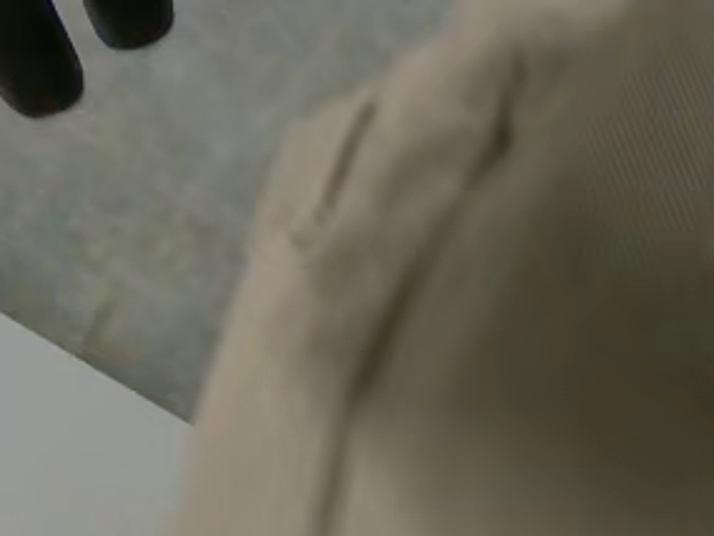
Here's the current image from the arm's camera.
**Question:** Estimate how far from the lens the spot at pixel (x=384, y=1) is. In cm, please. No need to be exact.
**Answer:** About 49 centimeters

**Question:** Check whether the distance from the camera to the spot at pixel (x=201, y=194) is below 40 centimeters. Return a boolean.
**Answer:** False

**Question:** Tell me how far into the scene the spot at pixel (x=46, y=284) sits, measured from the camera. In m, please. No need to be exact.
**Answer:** About 0.50 meters

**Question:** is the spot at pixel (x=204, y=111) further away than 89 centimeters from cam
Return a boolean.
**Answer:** False

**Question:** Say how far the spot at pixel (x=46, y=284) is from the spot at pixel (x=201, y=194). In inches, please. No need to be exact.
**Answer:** About 4 inches

